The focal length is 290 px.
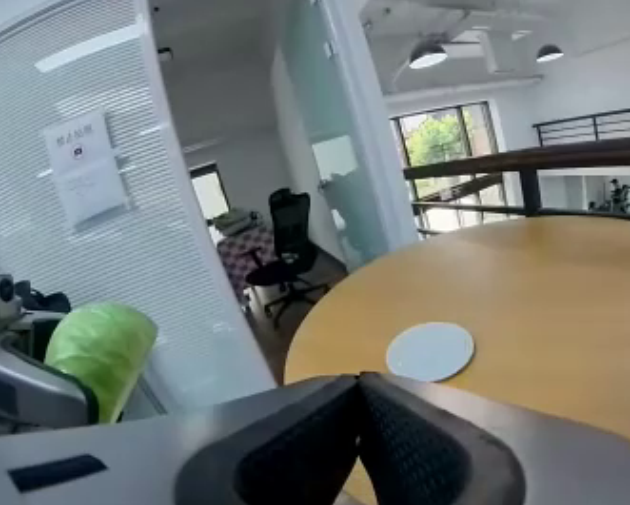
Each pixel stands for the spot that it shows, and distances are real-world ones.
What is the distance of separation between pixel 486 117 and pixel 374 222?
231.71 inches

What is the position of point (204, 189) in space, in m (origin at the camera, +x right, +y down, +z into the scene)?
(-1.633, -0.895, 4.104)

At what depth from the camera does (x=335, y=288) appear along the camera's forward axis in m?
0.861

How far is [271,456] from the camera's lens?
0.064 m

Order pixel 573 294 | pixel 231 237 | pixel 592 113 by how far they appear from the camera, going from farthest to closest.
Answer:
pixel 592 113
pixel 231 237
pixel 573 294

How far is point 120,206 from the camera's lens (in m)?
1.118

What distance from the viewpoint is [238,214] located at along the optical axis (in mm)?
2869

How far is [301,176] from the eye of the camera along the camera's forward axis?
11.609 ft

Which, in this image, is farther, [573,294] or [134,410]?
[134,410]

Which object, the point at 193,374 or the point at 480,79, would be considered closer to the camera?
the point at 193,374

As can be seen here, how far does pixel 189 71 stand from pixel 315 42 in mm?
3013

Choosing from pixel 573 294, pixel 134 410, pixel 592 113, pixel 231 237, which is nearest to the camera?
pixel 573 294

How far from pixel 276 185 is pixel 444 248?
3.672m

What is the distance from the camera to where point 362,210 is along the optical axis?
1.650 meters

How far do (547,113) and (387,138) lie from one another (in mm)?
6281

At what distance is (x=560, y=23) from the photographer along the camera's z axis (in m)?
3.320

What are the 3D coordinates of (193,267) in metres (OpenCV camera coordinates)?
(-0.536, 0.070, 1.247)

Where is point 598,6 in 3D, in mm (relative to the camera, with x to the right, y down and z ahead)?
(4865, -4392, 2454)

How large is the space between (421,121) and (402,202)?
446.6cm

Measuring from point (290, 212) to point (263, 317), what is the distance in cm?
97.9

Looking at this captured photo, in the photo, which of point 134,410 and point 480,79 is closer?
point 134,410

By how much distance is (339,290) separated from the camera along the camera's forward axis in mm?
834

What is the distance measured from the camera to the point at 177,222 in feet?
3.930
